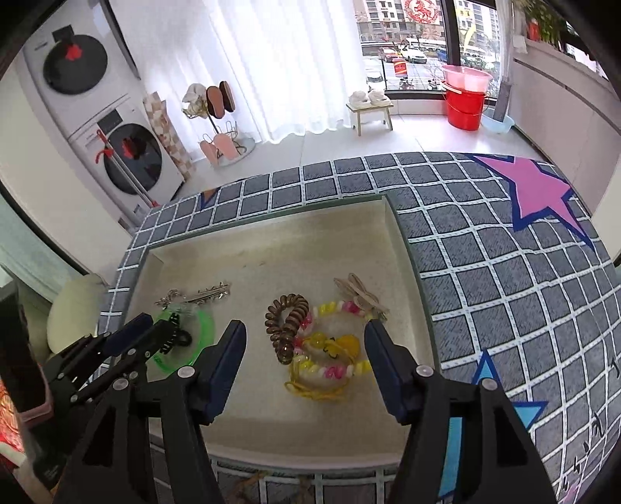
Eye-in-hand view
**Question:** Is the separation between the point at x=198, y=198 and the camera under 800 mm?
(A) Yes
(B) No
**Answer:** (A)

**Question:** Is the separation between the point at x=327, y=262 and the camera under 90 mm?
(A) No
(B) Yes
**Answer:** (A)

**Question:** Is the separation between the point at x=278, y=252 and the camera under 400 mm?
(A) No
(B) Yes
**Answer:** (B)

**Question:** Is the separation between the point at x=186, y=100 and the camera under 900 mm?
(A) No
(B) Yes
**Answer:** (A)

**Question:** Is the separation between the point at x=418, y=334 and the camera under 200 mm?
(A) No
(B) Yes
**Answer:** (B)

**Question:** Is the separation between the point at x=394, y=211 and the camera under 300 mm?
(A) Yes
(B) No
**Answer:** (A)

